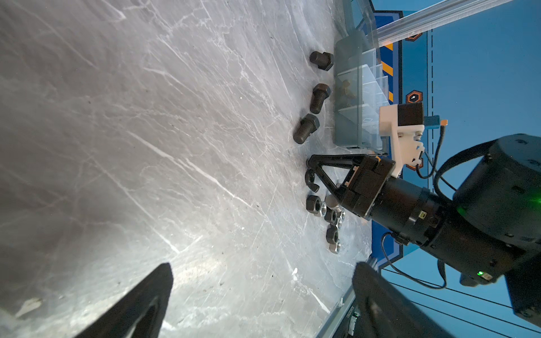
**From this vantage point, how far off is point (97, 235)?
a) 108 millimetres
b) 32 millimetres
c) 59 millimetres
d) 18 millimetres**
a

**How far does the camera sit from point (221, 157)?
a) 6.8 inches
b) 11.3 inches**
a

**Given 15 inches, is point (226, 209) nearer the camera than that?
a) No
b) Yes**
b

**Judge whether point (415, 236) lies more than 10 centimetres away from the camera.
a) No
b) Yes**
b

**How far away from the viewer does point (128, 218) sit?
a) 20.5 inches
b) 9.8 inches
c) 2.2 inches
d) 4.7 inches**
d

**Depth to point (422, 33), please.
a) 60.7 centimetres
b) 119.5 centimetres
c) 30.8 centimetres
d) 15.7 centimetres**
a

